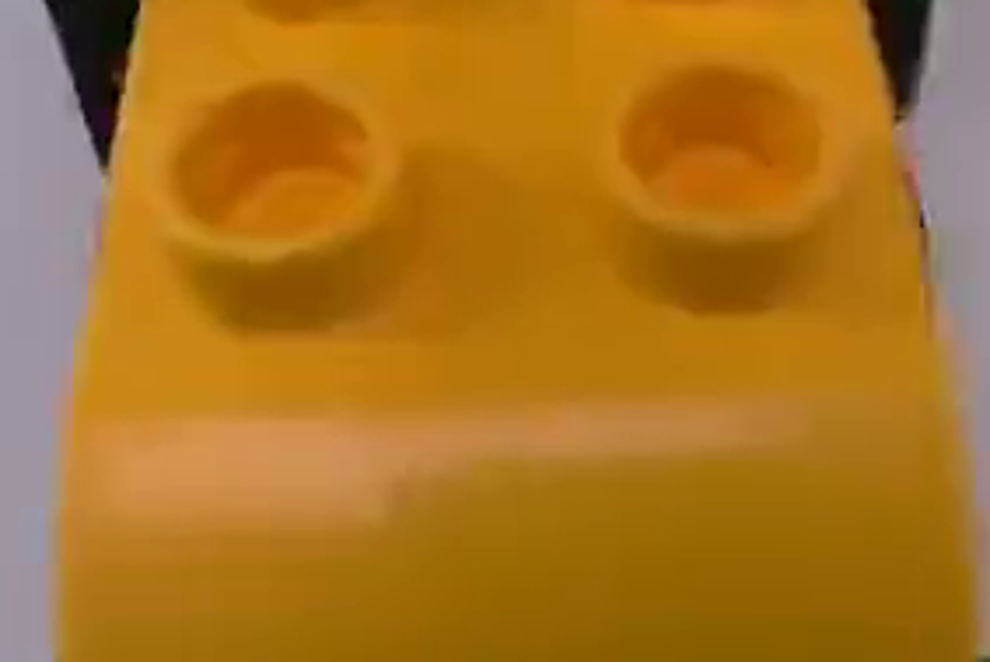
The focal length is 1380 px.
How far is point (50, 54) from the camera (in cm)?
14.9
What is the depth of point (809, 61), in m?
0.058
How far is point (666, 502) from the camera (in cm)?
5.0
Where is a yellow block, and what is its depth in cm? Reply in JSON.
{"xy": [515, 541], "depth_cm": 5.0}
